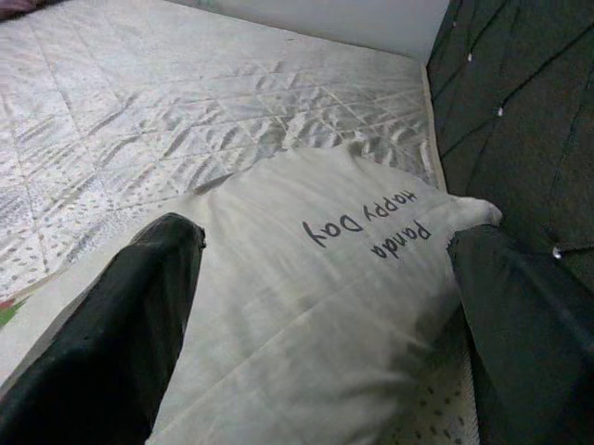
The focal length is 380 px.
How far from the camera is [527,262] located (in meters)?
0.07

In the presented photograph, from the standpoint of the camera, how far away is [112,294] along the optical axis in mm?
63

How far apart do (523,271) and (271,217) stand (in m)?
0.29

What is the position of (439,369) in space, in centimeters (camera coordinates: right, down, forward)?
(16.6, 17.6, 43.8)

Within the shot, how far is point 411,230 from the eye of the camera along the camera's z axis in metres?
0.38

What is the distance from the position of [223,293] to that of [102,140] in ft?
1.69

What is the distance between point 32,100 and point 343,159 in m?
0.64

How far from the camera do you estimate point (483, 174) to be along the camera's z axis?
55.4 centimetres

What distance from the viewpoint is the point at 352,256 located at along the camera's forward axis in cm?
33.0

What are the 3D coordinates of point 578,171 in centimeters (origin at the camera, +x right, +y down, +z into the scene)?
(26.4, -4.4, 35.4)

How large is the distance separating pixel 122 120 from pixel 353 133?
46.0cm

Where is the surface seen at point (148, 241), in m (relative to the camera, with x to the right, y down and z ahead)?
(-0.031, 0.005, 0.078)

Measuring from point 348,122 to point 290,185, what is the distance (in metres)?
0.48

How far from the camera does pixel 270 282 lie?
0.29 meters

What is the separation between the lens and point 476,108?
2.115 feet

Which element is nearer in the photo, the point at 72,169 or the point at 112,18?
the point at 72,169

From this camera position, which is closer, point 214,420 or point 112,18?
point 214,420

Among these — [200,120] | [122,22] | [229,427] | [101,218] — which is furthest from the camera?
[122,22]

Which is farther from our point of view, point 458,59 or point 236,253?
point 458,59

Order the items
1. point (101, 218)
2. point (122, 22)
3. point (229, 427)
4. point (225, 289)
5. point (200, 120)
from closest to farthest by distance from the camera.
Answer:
1. point (229, 427)
2. point (225, 289)
3. point (101, 218)
4. point (200, 120)
5. point (122, 22)

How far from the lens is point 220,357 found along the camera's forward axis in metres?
0.25

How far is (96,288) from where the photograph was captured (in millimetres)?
65

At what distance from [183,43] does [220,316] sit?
949 mm
